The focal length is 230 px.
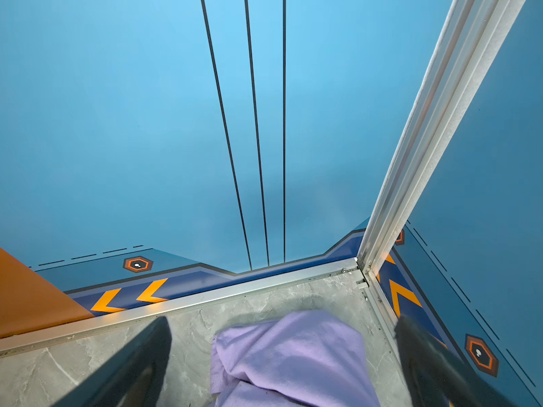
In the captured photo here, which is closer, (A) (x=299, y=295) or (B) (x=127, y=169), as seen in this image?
(B) (x=127, y=169)

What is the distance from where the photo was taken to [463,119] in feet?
0.914

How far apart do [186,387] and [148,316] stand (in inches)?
5.90

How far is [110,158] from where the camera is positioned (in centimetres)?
28.2

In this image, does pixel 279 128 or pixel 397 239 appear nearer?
pixel 279 128

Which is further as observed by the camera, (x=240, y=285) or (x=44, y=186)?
(x=240, y=285)

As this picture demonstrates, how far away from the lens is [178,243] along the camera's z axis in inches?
15.86

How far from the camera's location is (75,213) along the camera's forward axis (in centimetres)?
32.4

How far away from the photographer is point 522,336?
0.245 metres

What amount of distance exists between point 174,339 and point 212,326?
68 mm

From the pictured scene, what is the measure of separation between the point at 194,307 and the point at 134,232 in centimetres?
19.4

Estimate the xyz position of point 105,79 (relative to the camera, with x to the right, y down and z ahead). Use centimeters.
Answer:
(-16.1, -11.4, 22.8)

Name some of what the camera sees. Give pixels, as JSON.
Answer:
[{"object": "cloth", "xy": [292, 355]}]

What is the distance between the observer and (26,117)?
9.35 inches

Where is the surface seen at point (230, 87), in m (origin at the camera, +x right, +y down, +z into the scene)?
(-0.045, -0.121, 0.253)

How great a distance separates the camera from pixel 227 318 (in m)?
0.453

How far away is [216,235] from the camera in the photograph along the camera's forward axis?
16.10 inches

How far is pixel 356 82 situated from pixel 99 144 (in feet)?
1.019
